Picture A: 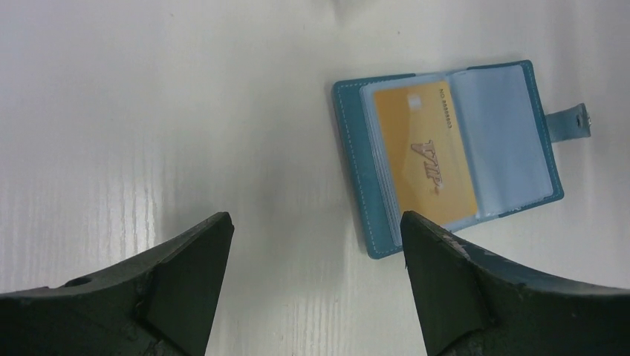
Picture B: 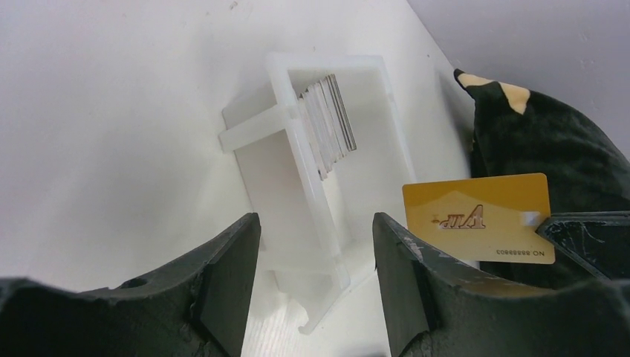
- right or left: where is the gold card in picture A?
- right
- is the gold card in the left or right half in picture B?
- right
